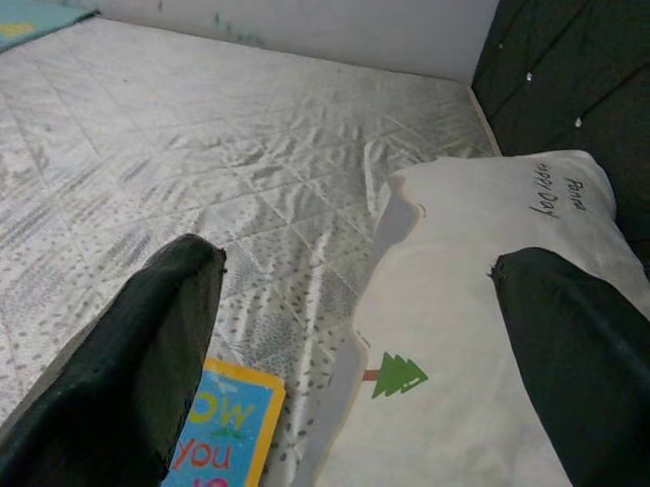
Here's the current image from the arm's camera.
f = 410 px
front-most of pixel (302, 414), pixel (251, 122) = Pixel (302, 414)
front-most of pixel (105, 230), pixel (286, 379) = Pixel (286, 379)
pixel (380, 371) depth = 36.1 centimeters
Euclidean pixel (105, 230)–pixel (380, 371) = 45.3 centimeters
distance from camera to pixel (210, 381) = 44.0 centimeters
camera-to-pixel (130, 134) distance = 81.1 centimeters
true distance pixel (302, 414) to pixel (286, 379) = 4.3 centimeters
